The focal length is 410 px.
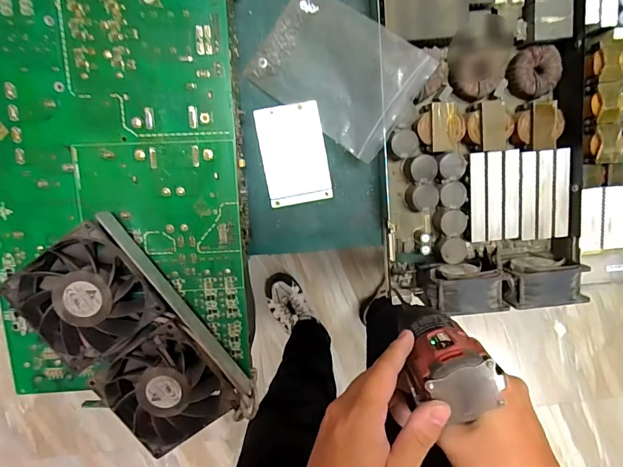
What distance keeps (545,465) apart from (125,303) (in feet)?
1.126

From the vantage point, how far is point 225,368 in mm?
350

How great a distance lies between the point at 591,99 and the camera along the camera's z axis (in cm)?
43.8

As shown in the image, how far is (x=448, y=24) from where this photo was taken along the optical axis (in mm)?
415

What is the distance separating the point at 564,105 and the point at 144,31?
1.381 ft

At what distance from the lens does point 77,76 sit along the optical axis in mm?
331

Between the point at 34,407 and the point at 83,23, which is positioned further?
the point at 34,407

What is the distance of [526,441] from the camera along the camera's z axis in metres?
0.302

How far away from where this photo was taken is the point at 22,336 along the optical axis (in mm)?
370

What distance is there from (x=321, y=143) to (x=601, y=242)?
0.336 metres

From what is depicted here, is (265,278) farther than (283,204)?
Yes

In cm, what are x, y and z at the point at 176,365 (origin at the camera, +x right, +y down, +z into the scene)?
(-11.1, 10.9, 33.9)

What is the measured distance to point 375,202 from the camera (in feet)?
1.580

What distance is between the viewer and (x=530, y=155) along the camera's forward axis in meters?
0.442

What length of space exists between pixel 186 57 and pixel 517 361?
53.46 inches

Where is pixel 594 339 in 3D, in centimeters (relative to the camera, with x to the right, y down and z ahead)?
(90.5, 33.9, 131.1)

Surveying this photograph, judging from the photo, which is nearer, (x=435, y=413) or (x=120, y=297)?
(x=435, y=413)

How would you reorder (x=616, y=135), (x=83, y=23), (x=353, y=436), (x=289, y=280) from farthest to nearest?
(x=289, y=280) → (x=616, y=135) → (x=83, y=23) → (x=353, y=436)

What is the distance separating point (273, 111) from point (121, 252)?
0.229 metres

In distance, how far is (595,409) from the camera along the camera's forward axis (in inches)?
53.80

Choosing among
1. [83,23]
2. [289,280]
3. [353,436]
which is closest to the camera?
[353,436]

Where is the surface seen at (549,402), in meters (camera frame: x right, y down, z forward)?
(0.787, 0.559, 1.359)

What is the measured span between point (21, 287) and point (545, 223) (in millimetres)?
507
